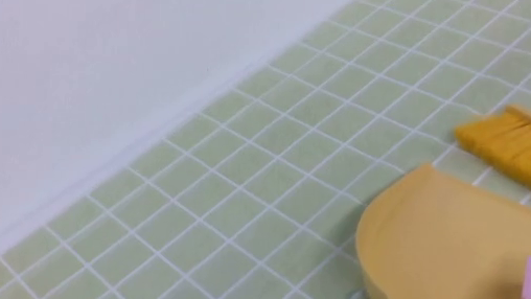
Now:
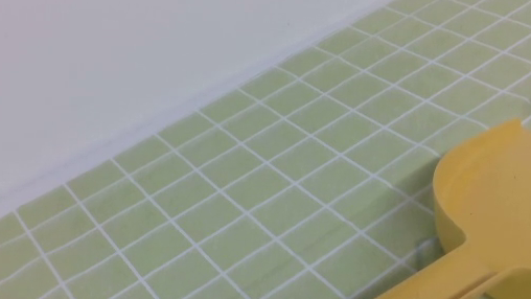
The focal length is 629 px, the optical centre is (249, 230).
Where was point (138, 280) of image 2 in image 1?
out of view
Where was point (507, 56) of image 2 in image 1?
[416, 93]
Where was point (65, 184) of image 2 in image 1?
[0, 257]
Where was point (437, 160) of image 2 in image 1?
[359, 209]
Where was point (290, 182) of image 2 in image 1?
[224, 239]
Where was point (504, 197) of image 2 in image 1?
[422, 245]
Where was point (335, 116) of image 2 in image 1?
[261, 166]
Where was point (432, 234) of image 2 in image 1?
[360, 286]
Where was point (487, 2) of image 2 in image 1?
[394, 34]
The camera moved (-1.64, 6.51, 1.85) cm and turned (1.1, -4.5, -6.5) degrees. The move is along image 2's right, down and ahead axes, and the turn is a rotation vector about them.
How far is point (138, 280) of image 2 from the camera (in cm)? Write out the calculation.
In image 1: out of view, so can't triangulate
Depth by eye ~ 55.2 cm
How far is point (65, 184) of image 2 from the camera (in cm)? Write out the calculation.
In image 1: (0, 257)
Lens distortion: small
With the camera's turn undone = (0, 257) rotated by (-1.1, 4.5, 6.5) degrees = (53, 243)
Parallax in y = 243 - 184 = 59 px
Pixels from centre = 243 - 230 = 13 px
Depth = (focal length * move down - pixels from centre * move ahead) / parallax = (629 * 6.51 - 13 * 1.85) / 59 = (4094.79 - 24.05) / 59 = 4070.74 / 59 = 69.0 cm
